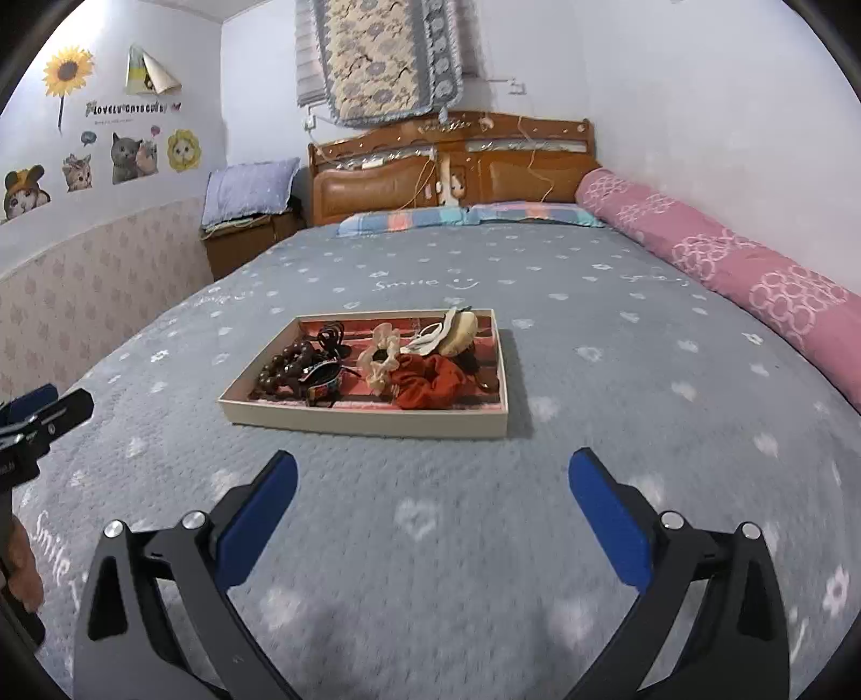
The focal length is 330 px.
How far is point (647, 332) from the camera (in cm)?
45.3
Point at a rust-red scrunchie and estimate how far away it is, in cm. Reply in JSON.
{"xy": [429, 382], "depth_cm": 35.9}
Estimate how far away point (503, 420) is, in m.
0.297
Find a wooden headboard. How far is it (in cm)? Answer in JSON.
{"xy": [479, 156], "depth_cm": 167.9}
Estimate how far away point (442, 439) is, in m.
0.316
